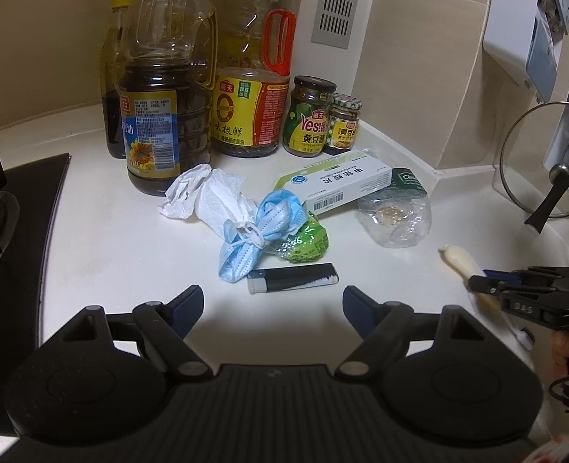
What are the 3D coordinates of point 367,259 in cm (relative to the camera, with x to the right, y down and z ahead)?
(8.9, 3.0, 28.5)

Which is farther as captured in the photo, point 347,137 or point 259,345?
point 347,137

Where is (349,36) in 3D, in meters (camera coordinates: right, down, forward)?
(0.119, -0.344, 0.391)

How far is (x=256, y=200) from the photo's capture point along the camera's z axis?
0.328m

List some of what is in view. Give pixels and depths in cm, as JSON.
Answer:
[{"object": "big soy-sauce jug", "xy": [250, 99], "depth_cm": 33.8}, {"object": "green wrapper", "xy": [307, 244], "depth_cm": 25.1}, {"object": "smaller checked-lid jar", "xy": [345, 123], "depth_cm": 42.7}, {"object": "dark oil bottle", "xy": [159, 110], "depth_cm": 23.2}, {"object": "white medicine box", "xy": [340, 185], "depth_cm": 29.2}, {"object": "black-and-white tube", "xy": [292, 283], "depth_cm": 23.7}]

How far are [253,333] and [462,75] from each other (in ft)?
1.326

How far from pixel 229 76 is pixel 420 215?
0.301 metres

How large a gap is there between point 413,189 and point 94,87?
54.3cm

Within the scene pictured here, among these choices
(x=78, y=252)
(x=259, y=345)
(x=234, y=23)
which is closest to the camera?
(x=259, y=345)

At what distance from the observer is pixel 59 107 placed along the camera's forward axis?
0.342m

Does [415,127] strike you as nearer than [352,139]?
Yes

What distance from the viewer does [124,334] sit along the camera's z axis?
87 mm

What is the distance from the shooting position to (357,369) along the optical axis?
6.2 centimetres

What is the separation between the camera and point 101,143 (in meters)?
0.380

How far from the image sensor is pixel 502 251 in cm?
34.8

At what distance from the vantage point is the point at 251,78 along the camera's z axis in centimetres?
32.2

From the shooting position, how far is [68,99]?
0.343m

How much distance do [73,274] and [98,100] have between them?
36.1 centimetres
